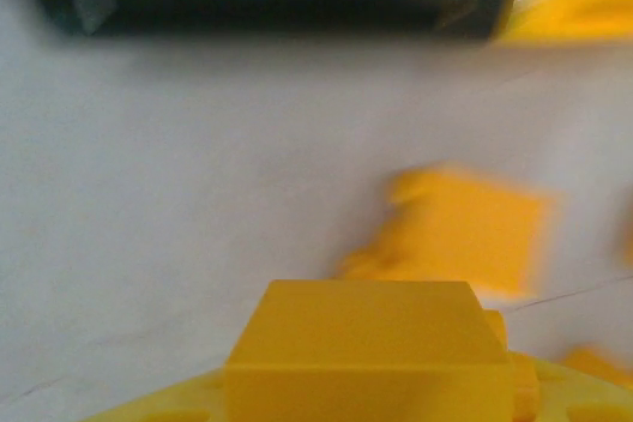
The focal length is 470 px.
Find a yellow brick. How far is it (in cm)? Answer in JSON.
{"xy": [379, 383], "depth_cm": 5.4}
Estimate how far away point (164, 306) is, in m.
0.152
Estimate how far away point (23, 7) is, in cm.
14.0
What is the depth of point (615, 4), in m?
0.126
